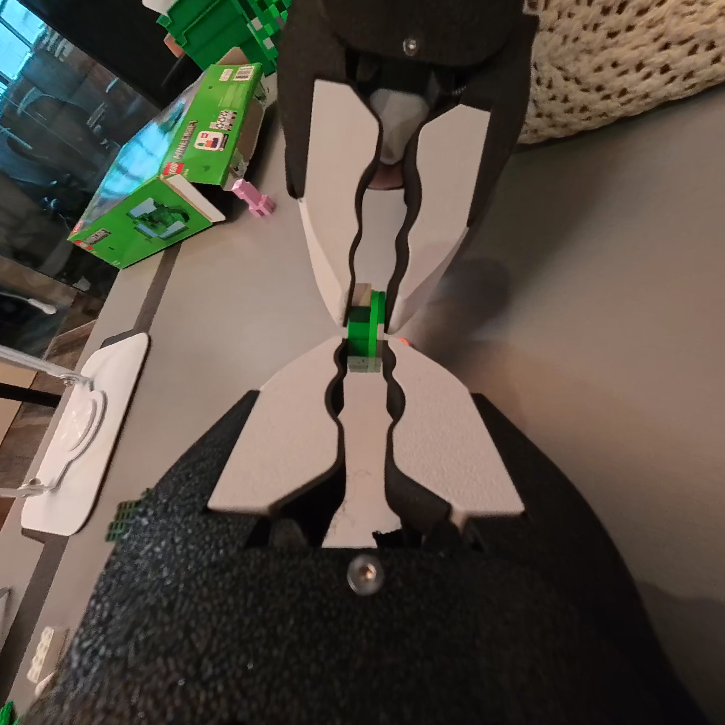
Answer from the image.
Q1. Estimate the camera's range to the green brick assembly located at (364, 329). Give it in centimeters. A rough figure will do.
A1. Roughly 14 cm

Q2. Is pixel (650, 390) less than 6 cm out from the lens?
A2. No

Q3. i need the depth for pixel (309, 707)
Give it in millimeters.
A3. Roughly 37 mm

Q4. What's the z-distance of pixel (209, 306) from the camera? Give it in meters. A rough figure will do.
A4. Roughly 0.34 m

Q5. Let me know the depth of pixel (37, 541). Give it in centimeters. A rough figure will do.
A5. Roughly 33 cm

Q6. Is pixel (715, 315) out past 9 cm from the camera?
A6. Yes

